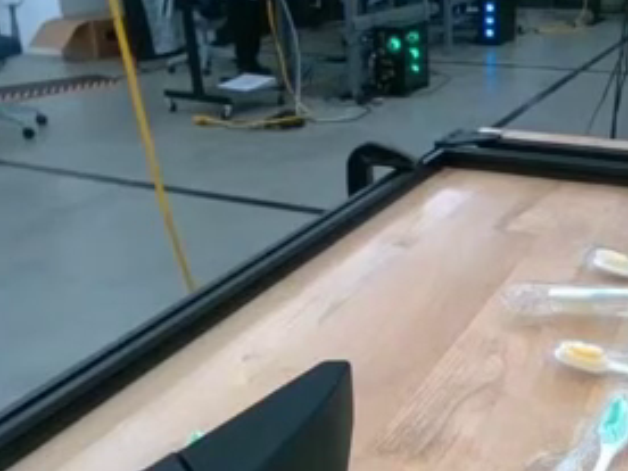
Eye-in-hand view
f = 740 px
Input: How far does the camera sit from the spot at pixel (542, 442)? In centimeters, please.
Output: Depth: 36.9 cm.
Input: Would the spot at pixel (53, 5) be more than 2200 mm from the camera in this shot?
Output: Yes.
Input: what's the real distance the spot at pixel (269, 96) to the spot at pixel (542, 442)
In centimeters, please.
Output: ~429.3 cm
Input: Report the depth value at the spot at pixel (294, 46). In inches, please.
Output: I'd estimate 163.3 in.
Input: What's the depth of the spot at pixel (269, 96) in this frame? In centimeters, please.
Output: Approximately 454.4 cm.
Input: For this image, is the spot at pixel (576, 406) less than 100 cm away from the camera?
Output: Yes.
